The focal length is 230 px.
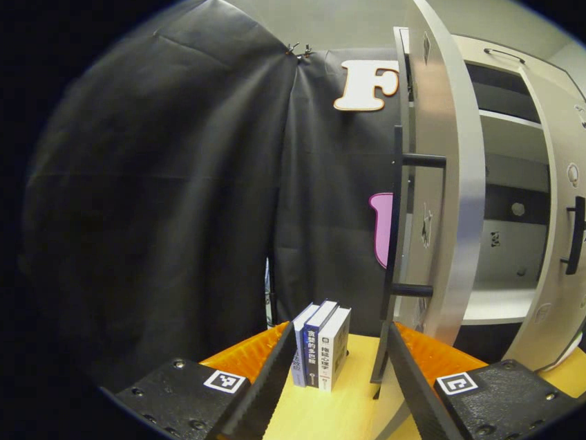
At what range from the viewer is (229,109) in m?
0.522

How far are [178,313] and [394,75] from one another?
1081 millimetres

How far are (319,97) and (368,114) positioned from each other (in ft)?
0.769

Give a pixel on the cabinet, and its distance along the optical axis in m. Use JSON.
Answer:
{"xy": [511, 254], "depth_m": 0.407}

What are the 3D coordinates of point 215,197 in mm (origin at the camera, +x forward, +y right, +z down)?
(521, -194, -63)

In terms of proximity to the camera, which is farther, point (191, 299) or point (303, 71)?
point (303, 71)

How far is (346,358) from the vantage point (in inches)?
22.57

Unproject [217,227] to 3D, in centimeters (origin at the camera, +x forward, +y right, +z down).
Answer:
(53.3, -19.2, 1.8)

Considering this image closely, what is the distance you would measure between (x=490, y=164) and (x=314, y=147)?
59.6 centimetres

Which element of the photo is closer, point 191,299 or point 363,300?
point 191,299

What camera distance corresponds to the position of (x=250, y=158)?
24.40 inches

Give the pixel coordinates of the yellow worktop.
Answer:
(325, 427)

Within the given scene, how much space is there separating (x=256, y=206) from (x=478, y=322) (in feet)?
2.216

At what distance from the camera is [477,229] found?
8.0cm

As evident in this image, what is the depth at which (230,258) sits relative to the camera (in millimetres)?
574

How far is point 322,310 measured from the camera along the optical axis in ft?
1.680

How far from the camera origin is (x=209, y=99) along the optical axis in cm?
45.8

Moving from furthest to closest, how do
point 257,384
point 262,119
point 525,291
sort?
point 262,119 > point 525,291 > point 257,384

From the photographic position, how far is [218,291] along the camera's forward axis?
0.530m
